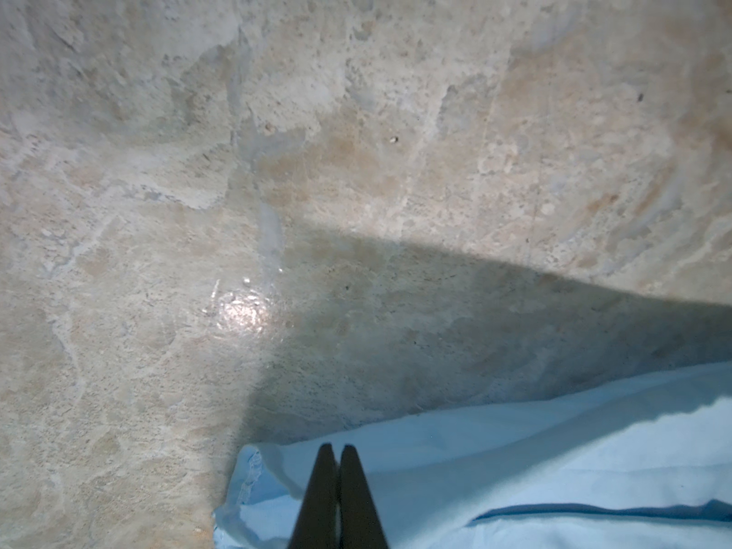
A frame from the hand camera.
[INFO] estimated depth of the surface at column 494, row 218: 13.3 cm
[INFO] the surface at column 269, row 426 distance to camera: 16.6 cm
[INFO] the surface at column 695, row 270 z distance from camera: 15.8 cm
[INFO] the surface at column 18, row 25 to the surface at column 249, row 38 dist: 6.8 cm
[INFO] direct distance the surface at column 494, row 218–the surface at column 269, row 426: 15.0 cm
